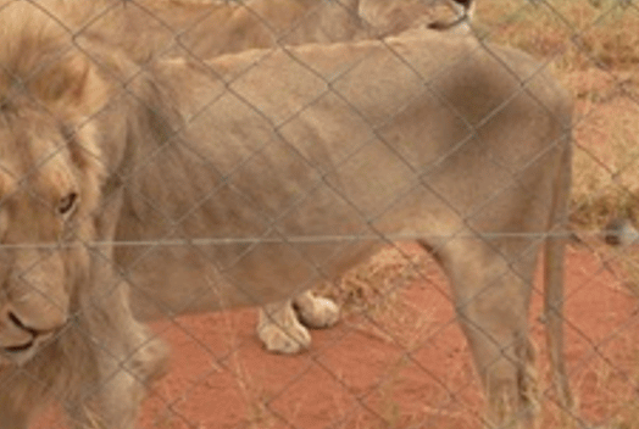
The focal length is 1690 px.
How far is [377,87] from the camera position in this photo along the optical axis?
14.8 ft

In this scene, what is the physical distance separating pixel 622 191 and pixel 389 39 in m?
3.00

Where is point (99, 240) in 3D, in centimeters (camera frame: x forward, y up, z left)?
(382, -6, 50)

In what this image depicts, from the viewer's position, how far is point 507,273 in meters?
4.67

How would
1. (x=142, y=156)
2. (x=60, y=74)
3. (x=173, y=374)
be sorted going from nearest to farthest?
(x=60, y=74) < (x=142, y=156) < (x=173, y=374)

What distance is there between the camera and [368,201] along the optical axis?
451 centimetres

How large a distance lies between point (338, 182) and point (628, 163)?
3.09 metres

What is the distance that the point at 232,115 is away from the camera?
4392 mm

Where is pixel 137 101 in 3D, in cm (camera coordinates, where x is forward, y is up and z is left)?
(417, 28, 45)

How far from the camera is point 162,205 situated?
165 inches

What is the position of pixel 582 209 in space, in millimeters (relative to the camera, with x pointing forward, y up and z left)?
(7571, 22, -1151)

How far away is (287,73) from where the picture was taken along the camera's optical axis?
452 centimetres

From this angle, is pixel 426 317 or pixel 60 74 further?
pixel 426 317

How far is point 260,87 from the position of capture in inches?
176

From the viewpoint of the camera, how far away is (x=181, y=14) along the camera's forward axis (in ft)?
21.8

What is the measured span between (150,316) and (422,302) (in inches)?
97.5

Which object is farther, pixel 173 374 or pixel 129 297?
pixel 173 374

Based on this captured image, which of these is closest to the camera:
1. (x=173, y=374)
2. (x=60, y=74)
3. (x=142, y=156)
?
(x=60, y=74)

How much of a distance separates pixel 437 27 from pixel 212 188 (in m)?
2.86

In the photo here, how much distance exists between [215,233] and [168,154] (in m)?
0.25

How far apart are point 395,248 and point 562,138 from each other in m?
2.48

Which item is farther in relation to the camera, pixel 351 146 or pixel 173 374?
pixel 173 374

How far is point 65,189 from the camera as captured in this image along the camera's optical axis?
11.2 feet
